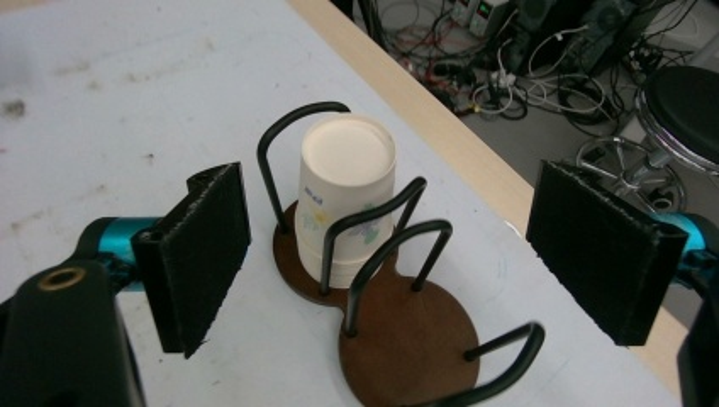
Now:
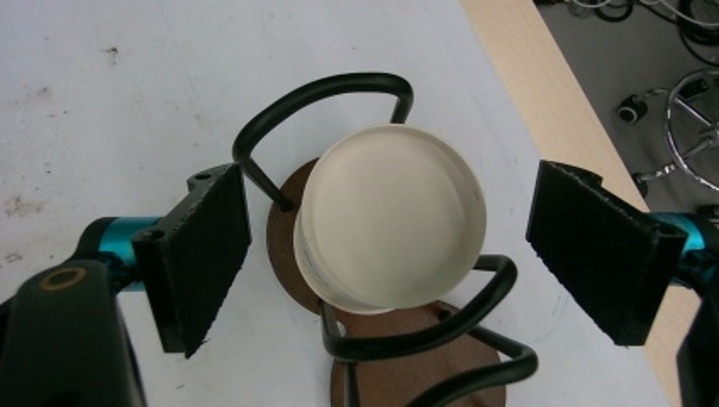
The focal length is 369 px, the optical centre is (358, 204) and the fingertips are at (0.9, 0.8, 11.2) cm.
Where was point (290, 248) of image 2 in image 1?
[293, 258]
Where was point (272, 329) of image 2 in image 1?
[286, 324]
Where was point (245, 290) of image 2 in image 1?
[261, 298]
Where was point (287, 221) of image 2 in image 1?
[288, 240]
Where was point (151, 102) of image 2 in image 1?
[179, 184]
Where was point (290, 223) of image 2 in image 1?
[290, 240]
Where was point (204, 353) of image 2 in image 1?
[232, 352]
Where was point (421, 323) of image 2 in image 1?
[404, 292]
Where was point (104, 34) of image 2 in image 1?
[143, 147]
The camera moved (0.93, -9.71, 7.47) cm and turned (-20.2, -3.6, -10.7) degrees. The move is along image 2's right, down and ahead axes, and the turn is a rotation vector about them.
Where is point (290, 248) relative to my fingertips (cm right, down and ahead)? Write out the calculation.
Same point in image 1: (293, 258)
Lens distortion: small
Without the rotation = (293, 258) rotated by (20.2, 3.6, 10.7) degrees = (319, 116)
Shift in y = 116 - 248 = -132 px
Pixels from centre = 116 - 204 = -88 px
Depth = (focal length * move down - pixels from centre * move ahead) / shift = (369 * (-9.71) - (-88) * 7.47) / (-132) = (-3582.99 - (-657.36)) / (-132) = -2925.63 / (-132) = 22.2 cm
Right of the camera = (x - centre x) * depth / focal length = (290 - 358) * 22.2 / 369 = -4.1 cm
Down from the camera = (y - centre y) * depth / focal length = (248 - 204) * 22.2 / 369 = 2.6 cm
From the fingertips = (right, down, depth) - fingertips = (-4.1, 2.6, 22.2) - (0.9, 0.8, 11.2) = (-5.0, 1.8, 11.0) cm
Is that point where the fingertips would close? no
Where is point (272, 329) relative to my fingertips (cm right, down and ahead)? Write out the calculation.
Same point in image 1: (286, 324)
Lens distortion: small
Without the rotation = (286, 324) rotated by (20.2, 3.6, 10.7) degrees = (304, 178)
Shift in y = 178 - 329 = -151 px
Pixels from centre = 178 - 204 = -26 px
Depth = (focal length * move down - pixels from centre * move ahead) / shift = (369 * (-9.71) - (-26) * 7.47) / (-151) = (-3582.99 - (-194.22)) / (-151) = -3388.77 / (-151) = 22.4 cm
Right of the camera = (x - centre x) * depth / focal length = (272 - 358) * 22.4 / 369 = -5.2 cm
Down from the camera = (y - centre y) * depth / focal length = (329 - 204) * 22.4 / 369 = 7.6 cm
From the fingertips = (right, down, depth) - fingertips = (-5.2, 7.6, 22.4) - (0.9, 0.8, 11.2) = (-6.1, 6.8, 11.2) cm
Is that point where the fingertips would close? no
